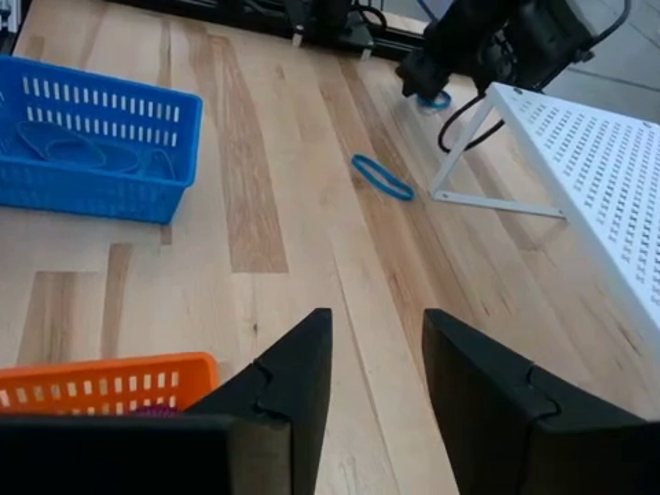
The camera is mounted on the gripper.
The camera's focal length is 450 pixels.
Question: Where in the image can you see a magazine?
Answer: I can't answer that: there isn't a magazine in the photo.

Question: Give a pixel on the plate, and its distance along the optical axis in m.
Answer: I'd need a view that shows the plate, and this one doesn't.

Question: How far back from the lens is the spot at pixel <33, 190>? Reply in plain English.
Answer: Maybe 0.308 m.

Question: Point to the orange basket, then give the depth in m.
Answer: <47, 381>, 0.214 m

